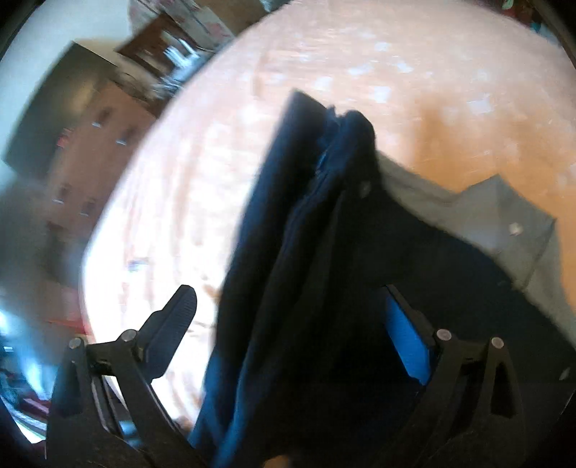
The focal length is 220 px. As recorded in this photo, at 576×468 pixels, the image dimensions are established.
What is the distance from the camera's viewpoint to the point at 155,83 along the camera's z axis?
1.05 m

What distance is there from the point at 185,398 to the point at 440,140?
22.27 inches

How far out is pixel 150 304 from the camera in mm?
364

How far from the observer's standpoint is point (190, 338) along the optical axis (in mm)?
308

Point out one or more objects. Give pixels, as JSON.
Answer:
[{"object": "garment", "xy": [288, 252]}]

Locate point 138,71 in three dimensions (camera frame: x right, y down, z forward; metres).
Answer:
(-0.974, -1.079, 0.923)

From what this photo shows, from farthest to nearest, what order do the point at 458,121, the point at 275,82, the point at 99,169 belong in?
1. the point at 99,169
2. the point at 275,82
3. the point at 458,121

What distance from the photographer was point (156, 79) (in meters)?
1.04

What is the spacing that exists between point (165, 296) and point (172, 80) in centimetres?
136.6

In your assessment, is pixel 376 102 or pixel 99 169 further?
pixel 99 169

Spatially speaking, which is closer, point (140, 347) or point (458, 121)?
point (140, 347)

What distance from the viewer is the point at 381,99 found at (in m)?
0.28

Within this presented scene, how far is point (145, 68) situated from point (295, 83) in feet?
4.55

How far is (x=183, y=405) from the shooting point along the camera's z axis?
27.1 centimetres

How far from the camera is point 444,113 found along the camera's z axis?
224 millimetres

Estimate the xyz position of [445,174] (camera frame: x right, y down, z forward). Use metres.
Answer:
(0.198, -0.072, 0.212)

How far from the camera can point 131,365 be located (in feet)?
0.17

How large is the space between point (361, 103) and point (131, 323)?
2.024ft
